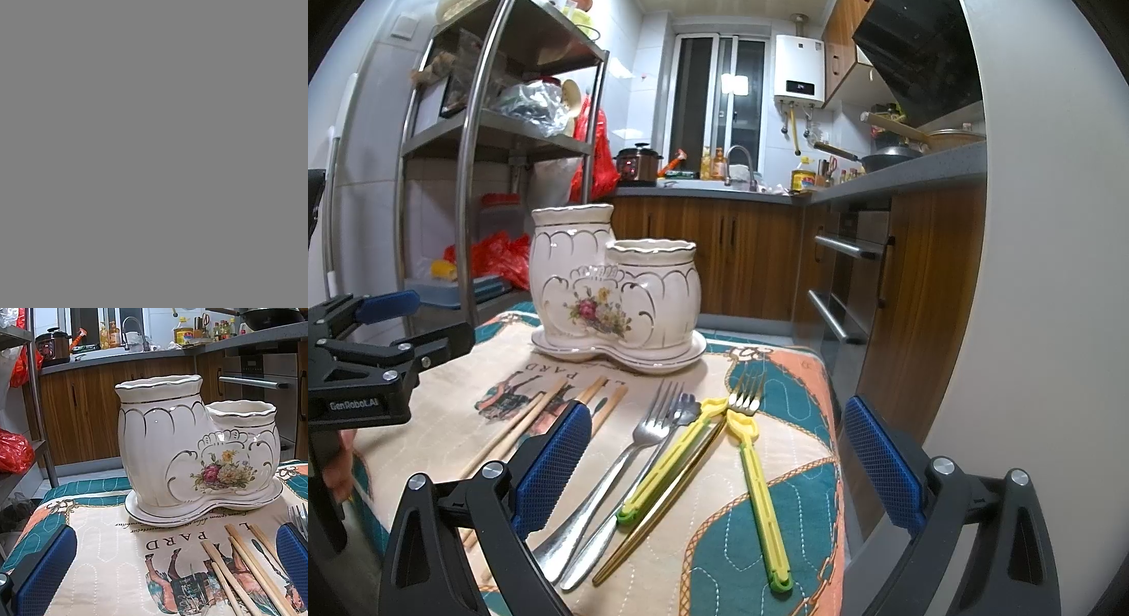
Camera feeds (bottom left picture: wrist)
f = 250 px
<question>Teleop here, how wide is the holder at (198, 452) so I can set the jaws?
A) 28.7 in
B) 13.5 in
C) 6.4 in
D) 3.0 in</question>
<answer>C) 6.4 in</answer>
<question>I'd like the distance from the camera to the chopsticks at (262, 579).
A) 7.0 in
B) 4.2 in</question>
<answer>A) 7.0 in</answer>
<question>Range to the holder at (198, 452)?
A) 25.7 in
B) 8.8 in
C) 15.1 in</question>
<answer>B) 8.8 in</answer>
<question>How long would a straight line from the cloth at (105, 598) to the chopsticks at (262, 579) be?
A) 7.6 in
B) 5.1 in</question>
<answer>B) 5.1 in</answer>
